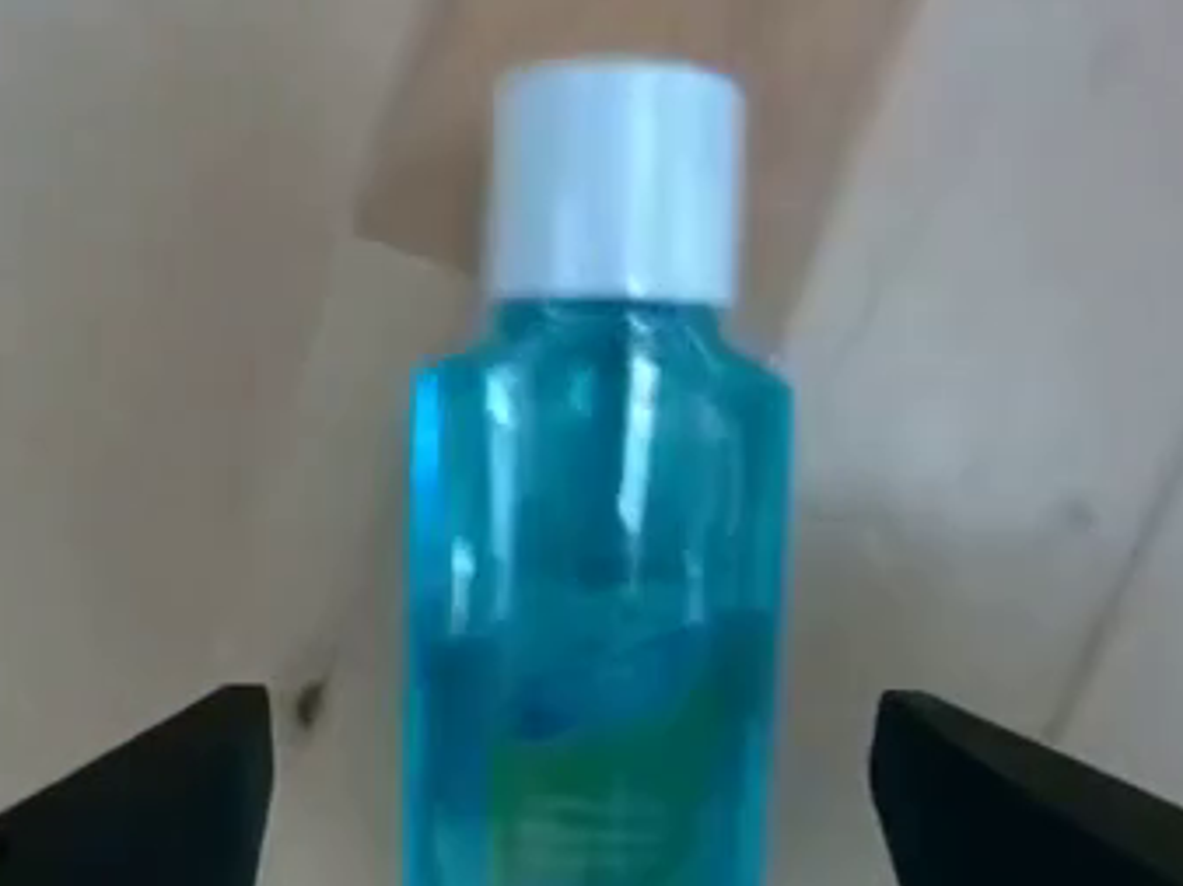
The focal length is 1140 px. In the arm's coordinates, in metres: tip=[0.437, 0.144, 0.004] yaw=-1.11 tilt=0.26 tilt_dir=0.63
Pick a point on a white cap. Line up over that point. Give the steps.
White cap: at (617, 155)
Spot straight below the gripper: (576, 734)
Offset right in the image ≈ 0.002 m
Offset up in the image ≈ 0.051 m
Image right, in the arm's axes = (cos(yaw), sin(yaw)) = (cos(-1.11), sin(-1.11)) = (0.445, -0.896)
Image up, in the arm's axes = (-sin(yaw), cos(yaw)) = (0.896, 0.445)
Move = offset right × image right + offset up × image up = 0.002 × (0.445, -0.896) + 0.051 × (0.896, 0.445) = (0.047, 0.021) m
New position = tip + move = (0.437, 0.144) + (0.047, 0.021) = (0.484, 0.165) m
Distance to move = √(0.047² + 0.021²) = 0.051 m
Lined up before the move (within 0.02 m)? 0.051 ≥ 0.02, so no
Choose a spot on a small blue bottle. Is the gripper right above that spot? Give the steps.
Small blue bottle: at (600, 428)
Spot straight below the gripper: (576, 734)
Offset right in the image ≈ 0.001 m
Offset up in the image ≈ 0.029 m
Image right, in the arm's axes = (cos(yaw), sin(yaw)) = (cos(-1.11), sin(-1.11)) = (0.445, -0.896)
Image up, in the arm's axes = (-sin(yaw), cos(yaw)) = (0.896, 0.445)
Move = offset right × image right + offset up × image up = 0.001 × (0.445, -0.896) + 0.029 × (0.896, 0.445) = (0.026, 0.012) m
New position = tip + move = (0.437, 0.144) + (0.026, 0.012) = (0.463, 0.156) m
Distance to move = √(0.026² + 0.012²) = 0.029 m
Lined up (within 0.02 m)? 0.029 ≥ 0.02, so no
